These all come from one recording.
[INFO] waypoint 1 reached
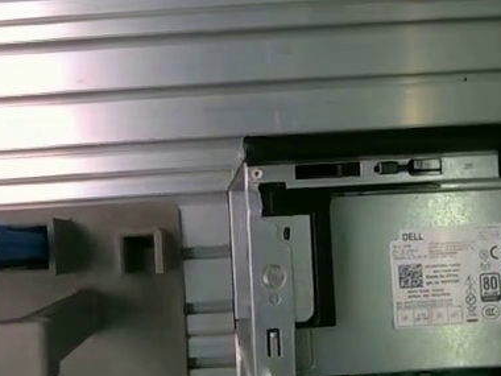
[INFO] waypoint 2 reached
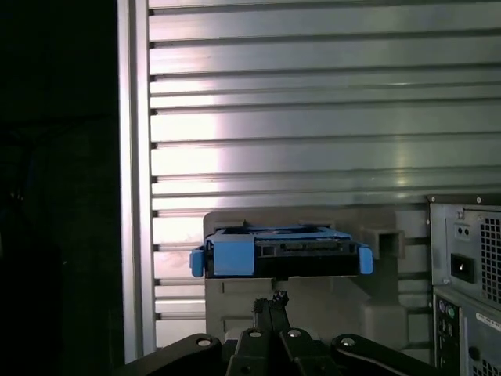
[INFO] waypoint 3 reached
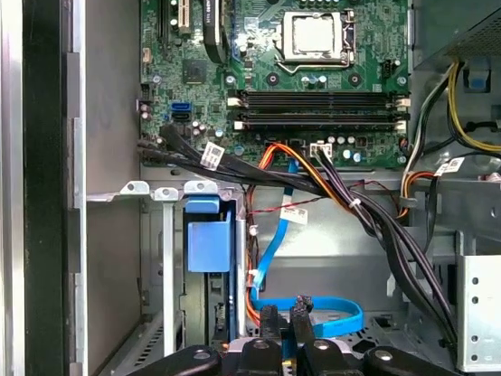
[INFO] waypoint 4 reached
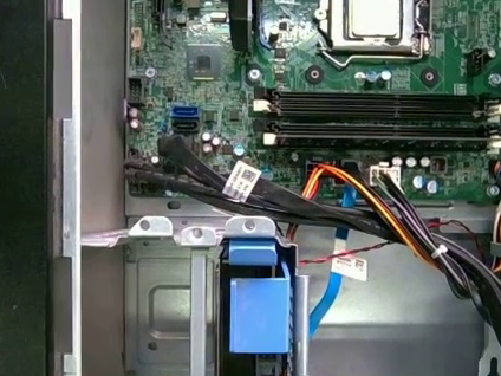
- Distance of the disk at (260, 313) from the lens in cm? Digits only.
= 15.8
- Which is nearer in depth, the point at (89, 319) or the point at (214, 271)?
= point at (214, 271)
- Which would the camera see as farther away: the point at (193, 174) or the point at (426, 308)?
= point at (426, 308)
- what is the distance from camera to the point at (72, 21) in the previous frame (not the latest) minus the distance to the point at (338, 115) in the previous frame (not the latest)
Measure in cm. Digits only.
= -14.1
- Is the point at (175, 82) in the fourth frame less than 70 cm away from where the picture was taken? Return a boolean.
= true
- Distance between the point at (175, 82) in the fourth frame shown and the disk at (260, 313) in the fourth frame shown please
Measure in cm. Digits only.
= 19.0
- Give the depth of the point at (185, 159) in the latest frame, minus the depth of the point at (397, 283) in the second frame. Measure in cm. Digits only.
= -10.2
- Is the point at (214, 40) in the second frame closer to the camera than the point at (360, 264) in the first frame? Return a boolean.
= false
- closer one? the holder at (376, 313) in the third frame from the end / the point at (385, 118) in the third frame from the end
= holder at (376, 313) in the third frame from the end
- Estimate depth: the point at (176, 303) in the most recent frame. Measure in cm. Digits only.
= 31.1
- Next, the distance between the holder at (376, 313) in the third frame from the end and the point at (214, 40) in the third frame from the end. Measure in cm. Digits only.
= 32.9
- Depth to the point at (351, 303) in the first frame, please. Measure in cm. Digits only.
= 22.4
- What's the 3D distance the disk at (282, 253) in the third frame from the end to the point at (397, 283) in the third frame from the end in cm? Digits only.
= 21.4
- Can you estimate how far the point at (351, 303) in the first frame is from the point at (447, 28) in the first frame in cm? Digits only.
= 26.6
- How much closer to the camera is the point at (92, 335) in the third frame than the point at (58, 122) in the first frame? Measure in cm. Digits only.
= 14.7
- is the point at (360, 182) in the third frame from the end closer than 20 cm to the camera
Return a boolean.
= false
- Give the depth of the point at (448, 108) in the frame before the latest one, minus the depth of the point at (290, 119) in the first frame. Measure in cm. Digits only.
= -8.8
